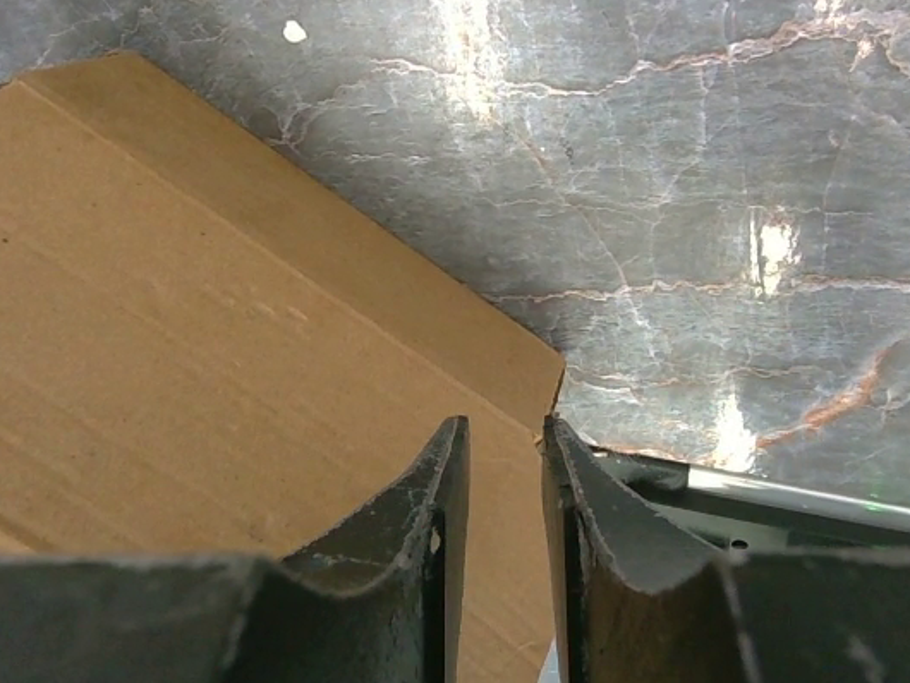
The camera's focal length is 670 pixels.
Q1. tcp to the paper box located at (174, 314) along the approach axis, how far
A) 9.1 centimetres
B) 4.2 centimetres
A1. B)

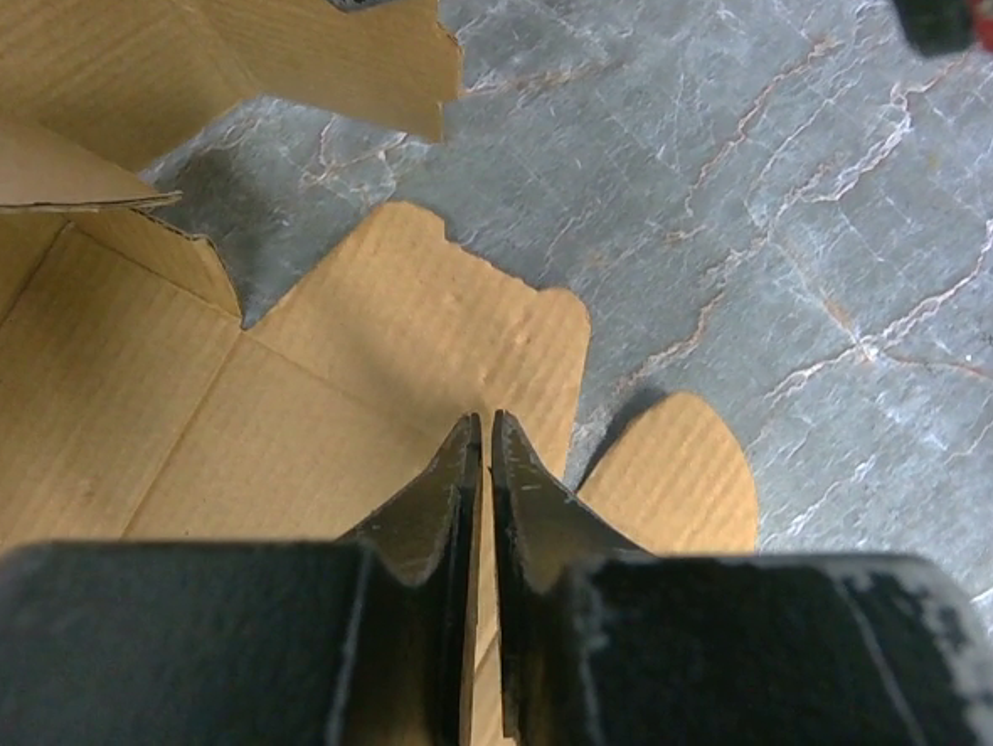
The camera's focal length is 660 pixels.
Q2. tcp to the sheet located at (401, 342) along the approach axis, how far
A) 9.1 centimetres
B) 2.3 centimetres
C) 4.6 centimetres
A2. B)

